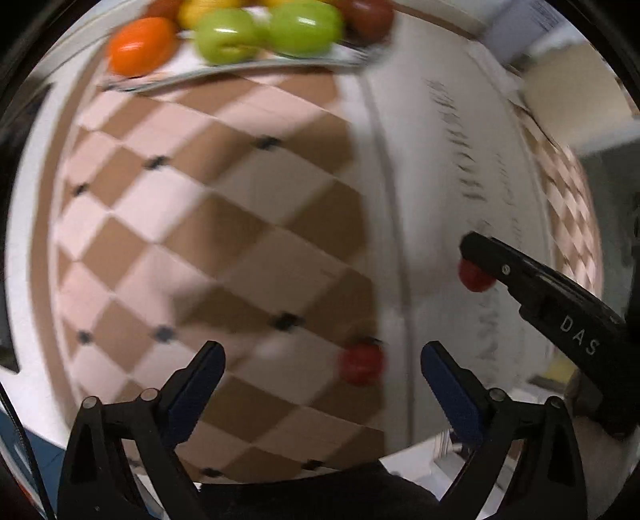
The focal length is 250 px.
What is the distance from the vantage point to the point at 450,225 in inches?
7.24

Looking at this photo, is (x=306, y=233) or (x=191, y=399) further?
(x=306, y=233)

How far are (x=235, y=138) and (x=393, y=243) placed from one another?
14.0cm

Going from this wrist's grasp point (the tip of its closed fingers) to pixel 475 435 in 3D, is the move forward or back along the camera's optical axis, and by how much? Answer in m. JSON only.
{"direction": "back", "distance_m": 0.079}

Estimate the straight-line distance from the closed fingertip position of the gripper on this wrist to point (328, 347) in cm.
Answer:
3.5

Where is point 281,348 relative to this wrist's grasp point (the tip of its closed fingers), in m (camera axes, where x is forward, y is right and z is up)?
(0.025, -0.027, -0.016)

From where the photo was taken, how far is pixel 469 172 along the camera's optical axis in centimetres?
19.2

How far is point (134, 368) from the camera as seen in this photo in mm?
133

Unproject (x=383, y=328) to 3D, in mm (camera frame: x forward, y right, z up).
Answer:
(170, 43, -40)

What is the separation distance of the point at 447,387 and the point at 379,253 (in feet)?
0.359

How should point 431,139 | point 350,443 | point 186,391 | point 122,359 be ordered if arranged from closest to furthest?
point 186,391 → point 122,359 → point 350,443 → point 431,139

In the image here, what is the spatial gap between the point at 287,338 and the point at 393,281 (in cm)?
8.4

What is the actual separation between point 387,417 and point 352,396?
0.041 metres

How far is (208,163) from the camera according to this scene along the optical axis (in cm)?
14.9

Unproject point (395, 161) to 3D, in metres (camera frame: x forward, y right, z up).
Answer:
(0.176, 0.057, 0.089)

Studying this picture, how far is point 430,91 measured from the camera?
189 millimetres

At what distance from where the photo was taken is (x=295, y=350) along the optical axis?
0.157 meters

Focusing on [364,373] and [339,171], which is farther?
[339,171]

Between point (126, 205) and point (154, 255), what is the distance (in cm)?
5.0

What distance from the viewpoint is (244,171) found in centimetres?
15.4

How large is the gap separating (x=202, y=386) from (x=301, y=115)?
7.38 inches

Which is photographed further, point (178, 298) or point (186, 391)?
point (178, 298)

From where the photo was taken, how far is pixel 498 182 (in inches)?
7.92

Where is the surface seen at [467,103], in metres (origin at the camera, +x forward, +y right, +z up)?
(0.200, 0.168, 0.197)

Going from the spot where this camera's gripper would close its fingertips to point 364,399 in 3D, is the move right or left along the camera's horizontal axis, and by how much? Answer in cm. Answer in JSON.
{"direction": "right", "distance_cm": 3.1}

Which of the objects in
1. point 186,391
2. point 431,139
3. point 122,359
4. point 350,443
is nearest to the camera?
point 186,391

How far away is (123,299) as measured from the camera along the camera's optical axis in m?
0.134
